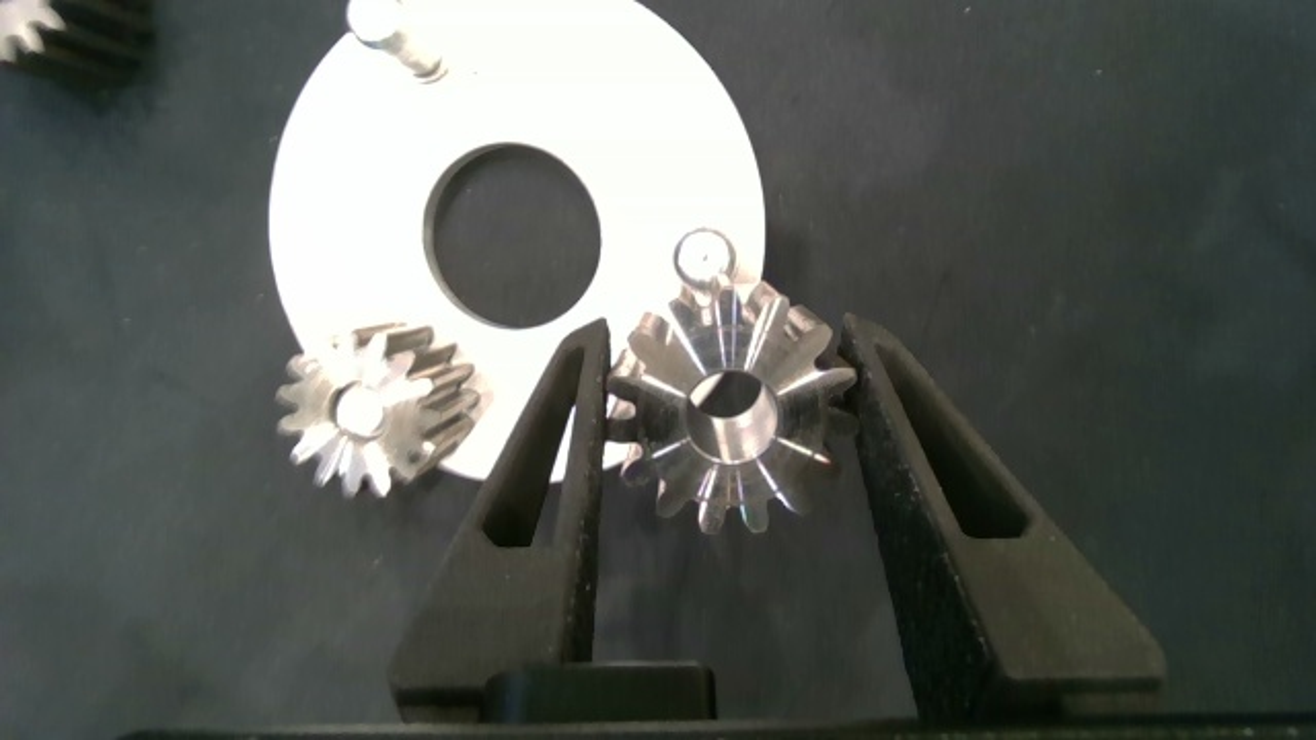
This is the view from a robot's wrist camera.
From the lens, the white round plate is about eighteen centimetres away.
